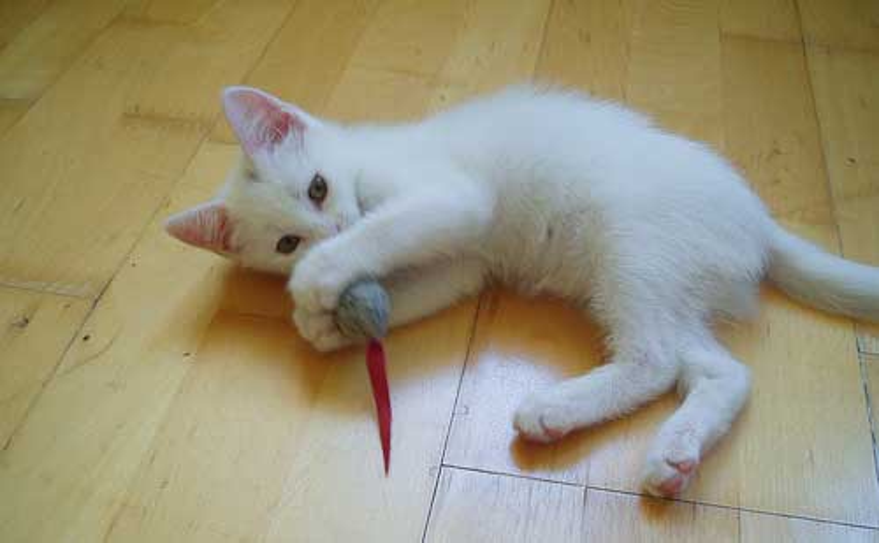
What's the depth of the red ribbon @ (380, 394) in this frame?
Its depth is about 548 mm.
What is the length of the red ribbon @ (380, 394) at its widest or tallest, whichever is longer?
It comes to about 66 mm.
Roughly how long would you say the cat toy @ (370, 327) is?
close to 93 mm
